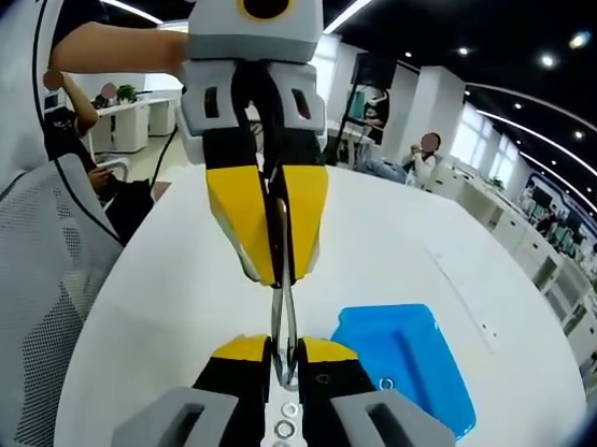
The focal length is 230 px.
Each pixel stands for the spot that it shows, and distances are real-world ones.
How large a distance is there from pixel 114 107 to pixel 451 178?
15.986 feet

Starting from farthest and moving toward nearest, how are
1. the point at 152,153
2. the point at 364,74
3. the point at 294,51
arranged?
the point at 152,153 → the point at 364,74 → the point at 294,51

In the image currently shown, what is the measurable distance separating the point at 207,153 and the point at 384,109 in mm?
2676

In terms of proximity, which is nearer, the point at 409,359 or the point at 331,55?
the point at 409,359

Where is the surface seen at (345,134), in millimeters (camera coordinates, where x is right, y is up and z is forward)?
(479, 892, 2132)

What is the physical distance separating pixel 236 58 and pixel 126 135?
3.592 meters

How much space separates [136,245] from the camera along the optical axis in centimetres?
26.6

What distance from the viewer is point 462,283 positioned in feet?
1.240

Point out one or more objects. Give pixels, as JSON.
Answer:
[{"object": "tweezers", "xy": [283, 316]}]

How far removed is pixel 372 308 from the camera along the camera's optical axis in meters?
0.211

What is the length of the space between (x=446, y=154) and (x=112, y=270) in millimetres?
5065

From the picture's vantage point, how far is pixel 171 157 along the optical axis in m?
2.590

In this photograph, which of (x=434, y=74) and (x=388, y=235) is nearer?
(x=388, y=235)

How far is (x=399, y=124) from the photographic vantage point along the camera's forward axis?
4162 millimetres

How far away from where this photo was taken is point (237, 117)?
3.67 inches

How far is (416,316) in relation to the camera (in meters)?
0.229

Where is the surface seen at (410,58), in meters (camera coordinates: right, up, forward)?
(2.296, 3.360, 3.284)

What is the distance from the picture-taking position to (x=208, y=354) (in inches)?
7.02
